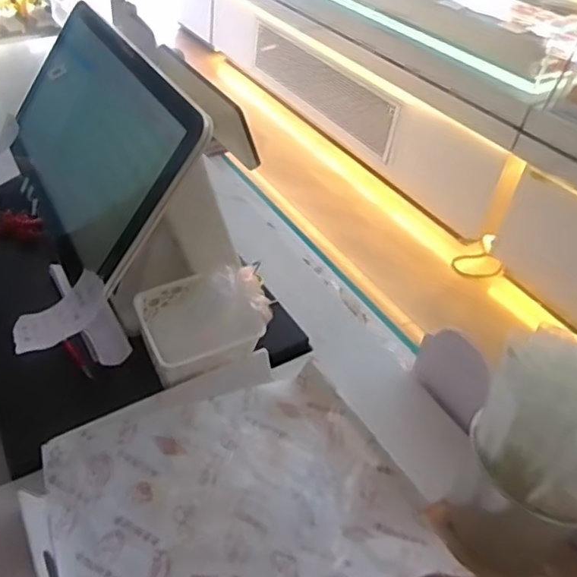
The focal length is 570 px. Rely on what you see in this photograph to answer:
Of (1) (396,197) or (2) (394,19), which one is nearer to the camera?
(2) (394,19)

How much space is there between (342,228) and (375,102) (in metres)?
0.65

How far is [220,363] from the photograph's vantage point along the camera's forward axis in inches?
29.70

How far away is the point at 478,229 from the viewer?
2.38 m

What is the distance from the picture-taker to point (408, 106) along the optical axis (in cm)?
236.9

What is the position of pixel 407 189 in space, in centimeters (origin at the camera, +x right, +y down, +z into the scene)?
(47.7, -44.7, 253.3)

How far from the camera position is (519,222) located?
2.21 m

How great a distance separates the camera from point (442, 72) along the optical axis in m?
2.20

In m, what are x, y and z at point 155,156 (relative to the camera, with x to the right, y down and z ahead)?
(-0.138, -0.138, 0.556)

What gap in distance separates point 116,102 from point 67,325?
10.15 inches

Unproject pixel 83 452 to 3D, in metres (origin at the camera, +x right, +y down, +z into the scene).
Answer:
(-0.243, 0.186, 0.673)

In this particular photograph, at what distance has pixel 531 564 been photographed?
0.69 metres

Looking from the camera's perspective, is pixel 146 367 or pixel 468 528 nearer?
pixel 468 528

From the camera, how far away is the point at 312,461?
72.4 centimetres

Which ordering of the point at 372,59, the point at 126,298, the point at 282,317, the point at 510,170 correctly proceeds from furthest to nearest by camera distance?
1. the point at 372,59
2. the point at 510,170
3. the point at 282,317
4. the point at 126,298

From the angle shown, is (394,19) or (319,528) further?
(394,19)

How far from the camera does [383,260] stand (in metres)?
2.77

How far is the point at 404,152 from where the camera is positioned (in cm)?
246.2

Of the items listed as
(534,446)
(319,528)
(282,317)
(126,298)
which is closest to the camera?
(534,446)

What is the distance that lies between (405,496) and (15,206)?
72.9 cm

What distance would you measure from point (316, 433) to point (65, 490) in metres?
0.30

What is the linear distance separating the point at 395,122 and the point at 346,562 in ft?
6.83

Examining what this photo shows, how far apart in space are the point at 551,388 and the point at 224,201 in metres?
0.73
